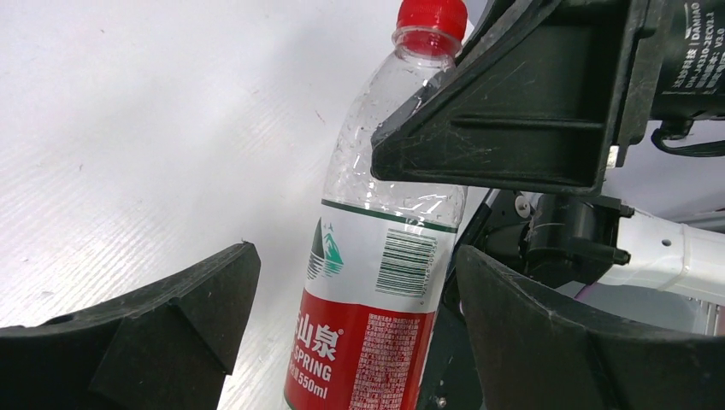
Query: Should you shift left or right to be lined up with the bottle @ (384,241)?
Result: right
